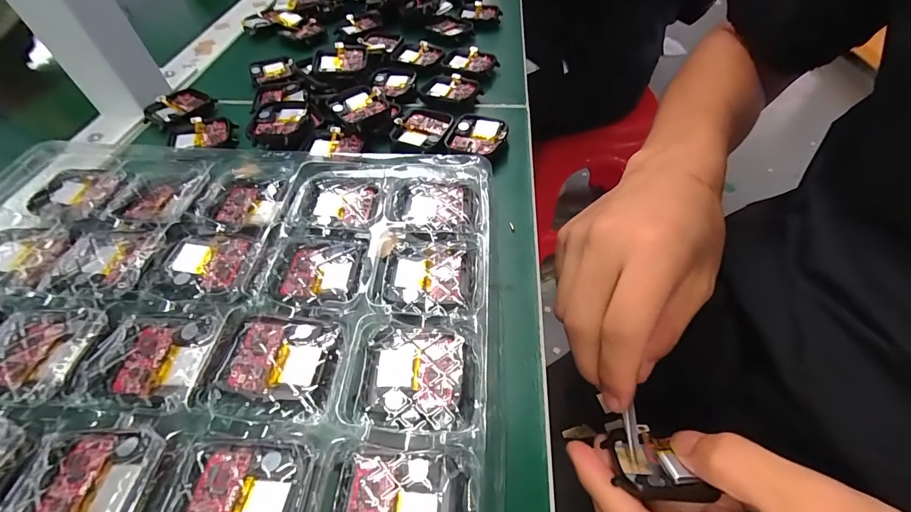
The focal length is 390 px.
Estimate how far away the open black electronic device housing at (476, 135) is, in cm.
26.6
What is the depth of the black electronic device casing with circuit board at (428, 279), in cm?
19.2
